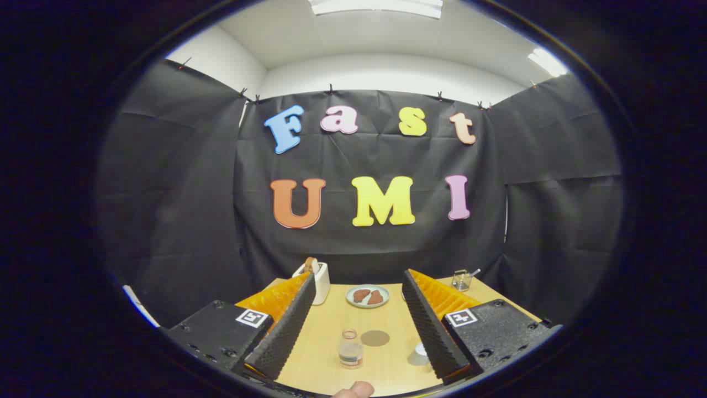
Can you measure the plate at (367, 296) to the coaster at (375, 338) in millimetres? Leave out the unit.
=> 312
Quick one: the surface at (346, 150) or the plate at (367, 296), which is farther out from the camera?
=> surface at (346, 150)
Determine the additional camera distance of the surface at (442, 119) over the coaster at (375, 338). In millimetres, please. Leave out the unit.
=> 589
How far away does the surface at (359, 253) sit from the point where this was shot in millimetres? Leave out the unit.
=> 968
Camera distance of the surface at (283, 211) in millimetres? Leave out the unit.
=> 972
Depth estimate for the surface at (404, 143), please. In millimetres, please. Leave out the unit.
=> 1025
